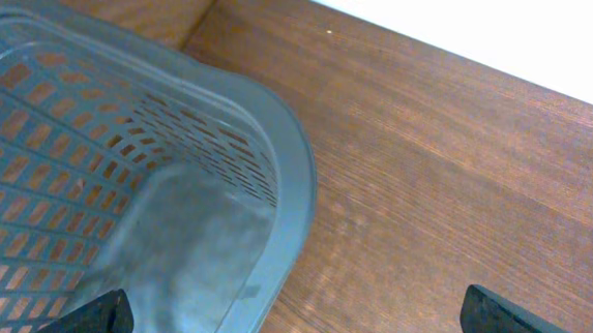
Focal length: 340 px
Prompt: How far laterally do the gripper fingers have to travel to be aligned with the grey basket located at (x=96, y=109)?
Response: left by 211 mm

